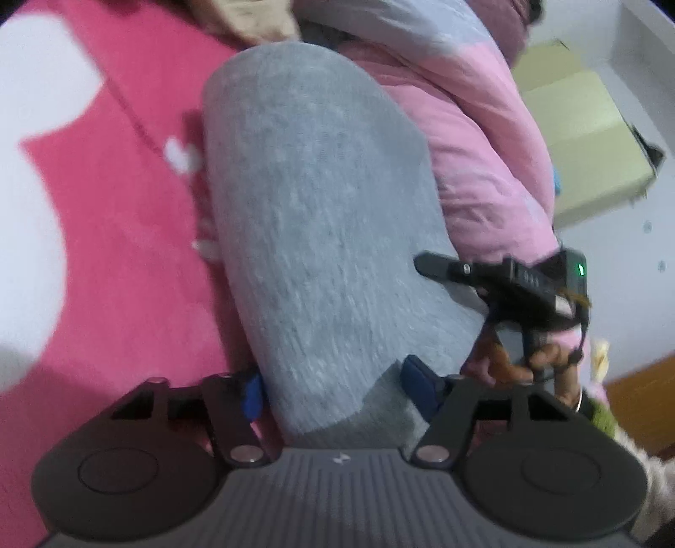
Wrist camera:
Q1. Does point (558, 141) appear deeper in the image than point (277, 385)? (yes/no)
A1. yes

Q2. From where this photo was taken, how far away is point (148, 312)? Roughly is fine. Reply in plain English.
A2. Measured from the camera, point (148, 312) is 4 inches away.

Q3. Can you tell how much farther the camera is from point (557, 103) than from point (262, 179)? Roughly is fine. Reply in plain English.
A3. The front-to-back separation from point (262, 179) back to point (557, 103) is 34 inches.

